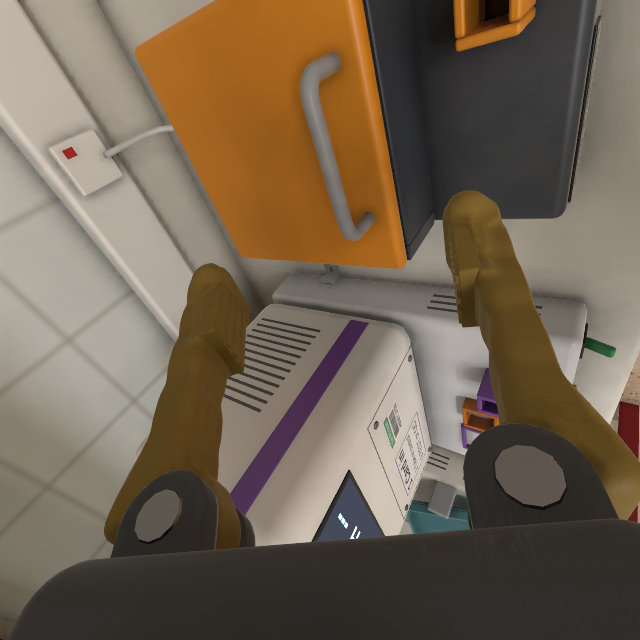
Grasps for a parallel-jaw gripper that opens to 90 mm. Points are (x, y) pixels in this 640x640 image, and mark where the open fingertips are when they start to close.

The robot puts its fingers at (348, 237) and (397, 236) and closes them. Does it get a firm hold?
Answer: No

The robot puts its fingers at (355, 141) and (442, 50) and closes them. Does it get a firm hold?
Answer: No

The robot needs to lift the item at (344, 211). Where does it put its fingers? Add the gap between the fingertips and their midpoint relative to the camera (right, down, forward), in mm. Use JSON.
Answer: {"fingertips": [[321, 176], [378, 101]], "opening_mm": 67, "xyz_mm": [17, -114, 223]}

